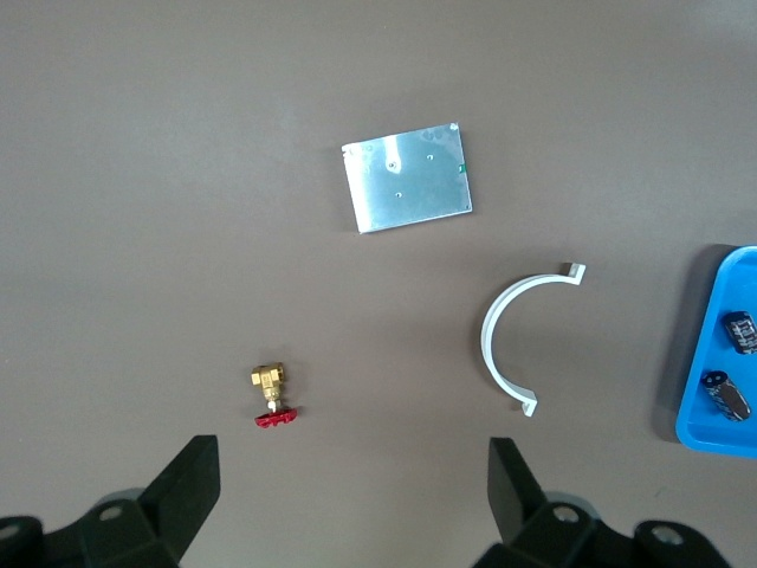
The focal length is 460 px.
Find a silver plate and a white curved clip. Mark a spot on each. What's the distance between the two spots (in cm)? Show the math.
Silver plate: at (408, 178), depth ≈ 50.9 cm
White curved clip: at (518, 393), depth ≈ 56.7 cm
Offset across the image ≈ 28.9 cm
Depth offset = 56.7 - 50.9 = 5.8 cm
Straight-line distance = √(offset across the image² + depth offset²) = √(28.9² + 5.8²) = 29.5 cm
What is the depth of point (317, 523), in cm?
62.9
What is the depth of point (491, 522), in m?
0.628
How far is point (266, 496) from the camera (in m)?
0.622
